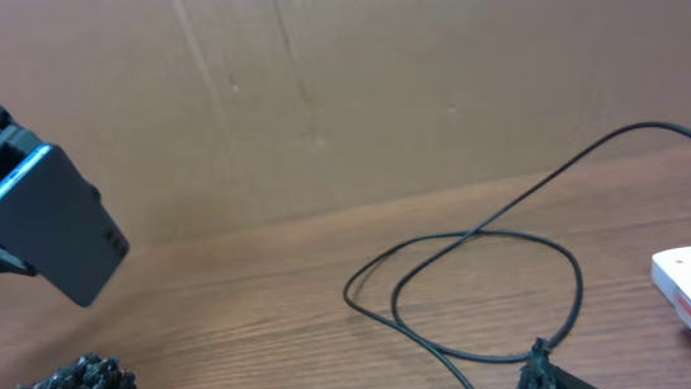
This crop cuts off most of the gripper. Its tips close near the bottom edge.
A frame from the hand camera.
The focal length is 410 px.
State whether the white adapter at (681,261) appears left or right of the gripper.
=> Right
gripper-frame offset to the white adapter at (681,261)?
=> Right: 27.4 cm, down: 8.2 cm, forward: 20.3 cm
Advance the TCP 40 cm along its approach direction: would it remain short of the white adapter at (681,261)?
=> No
